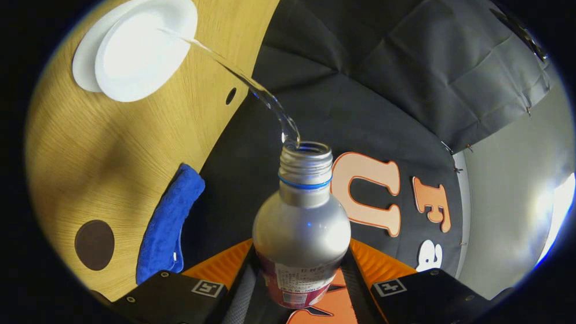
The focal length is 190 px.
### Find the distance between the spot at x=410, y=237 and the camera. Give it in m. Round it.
0.51 metres

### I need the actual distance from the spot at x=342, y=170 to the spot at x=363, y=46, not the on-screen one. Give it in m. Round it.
0.62 metres

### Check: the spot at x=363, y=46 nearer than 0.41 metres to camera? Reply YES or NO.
NO

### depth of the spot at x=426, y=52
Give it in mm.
552 millimetres

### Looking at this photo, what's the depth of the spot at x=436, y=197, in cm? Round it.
67 centimetres

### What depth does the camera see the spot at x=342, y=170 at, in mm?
568 millimetres

